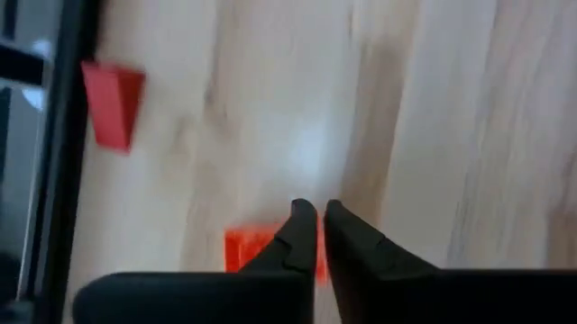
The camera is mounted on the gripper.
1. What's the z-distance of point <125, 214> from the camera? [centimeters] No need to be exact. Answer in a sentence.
The estimated depth of point <125, 214> from the camera is 22 centimeters.
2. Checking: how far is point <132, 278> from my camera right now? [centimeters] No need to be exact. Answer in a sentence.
The distance between the lens and point <132, 278> is 4 centimeters.
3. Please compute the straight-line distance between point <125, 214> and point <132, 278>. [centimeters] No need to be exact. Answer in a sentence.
The estimated distance from point <132, 278> to point <125, 214> is 22 centimeters.
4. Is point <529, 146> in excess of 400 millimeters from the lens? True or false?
False.
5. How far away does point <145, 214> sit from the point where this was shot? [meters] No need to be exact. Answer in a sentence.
The estimated depth of point <145, 214> from the camera is 0.22 meters.
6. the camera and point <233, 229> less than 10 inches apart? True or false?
True.
